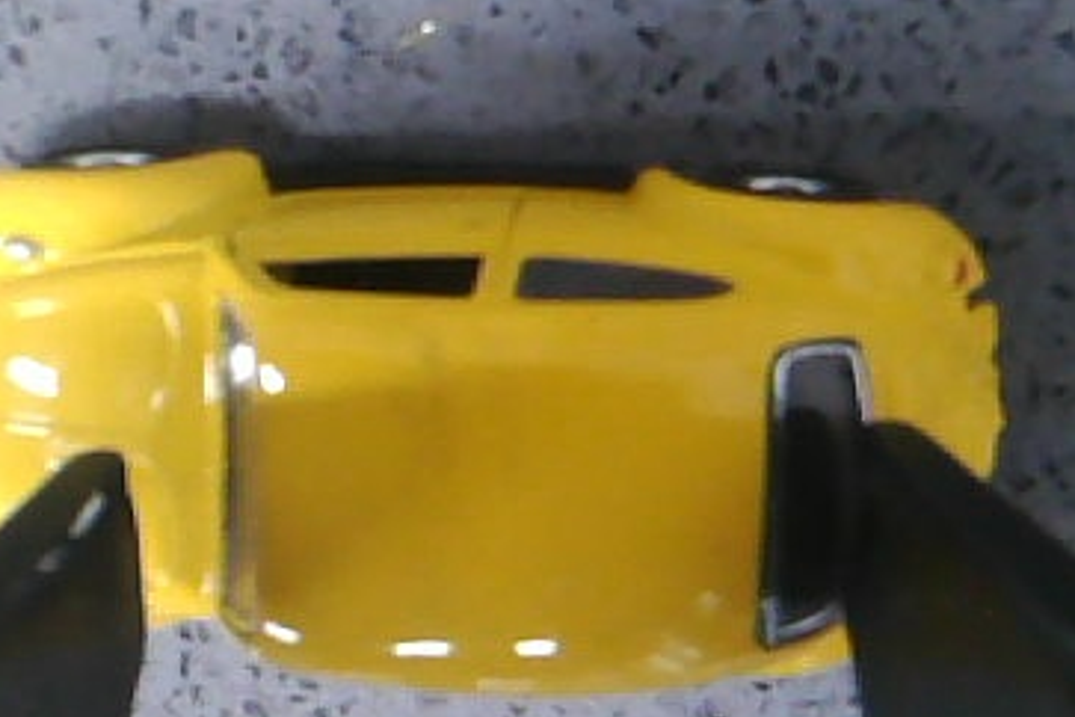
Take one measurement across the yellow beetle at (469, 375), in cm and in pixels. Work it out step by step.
Real size ~ 4.4 cm
Edges: (456, 687), (477, 184)
Size in pixels = sqrt((477 - 456)**2 + (687 - 184)**2) = 503 px
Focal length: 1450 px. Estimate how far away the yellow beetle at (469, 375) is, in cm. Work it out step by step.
Depth = focal length * real size / size in pixels = 1450 * 4.4 / 503 = 12.7 cm
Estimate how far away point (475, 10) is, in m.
0.154
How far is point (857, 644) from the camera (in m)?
0.113
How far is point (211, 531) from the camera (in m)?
0.126
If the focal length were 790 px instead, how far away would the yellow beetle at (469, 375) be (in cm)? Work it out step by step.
Depth = focal length * real size / size in pixels = 790 * 4.4 / 503 = 6.9 cm
